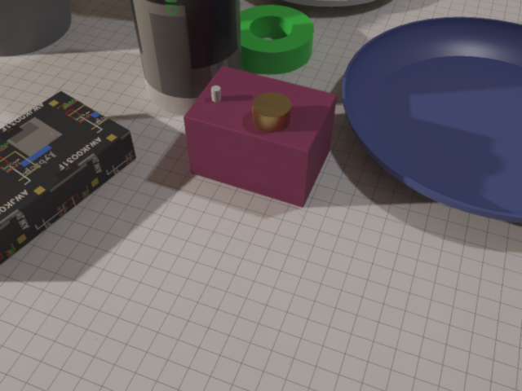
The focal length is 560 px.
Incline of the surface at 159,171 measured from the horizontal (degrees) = 0
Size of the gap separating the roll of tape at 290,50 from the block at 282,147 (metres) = 0.058
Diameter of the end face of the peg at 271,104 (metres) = 0.021
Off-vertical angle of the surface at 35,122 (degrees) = 90
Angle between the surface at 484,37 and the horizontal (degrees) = 42
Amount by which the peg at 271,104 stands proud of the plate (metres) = 0.011
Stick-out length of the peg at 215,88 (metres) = 0.008
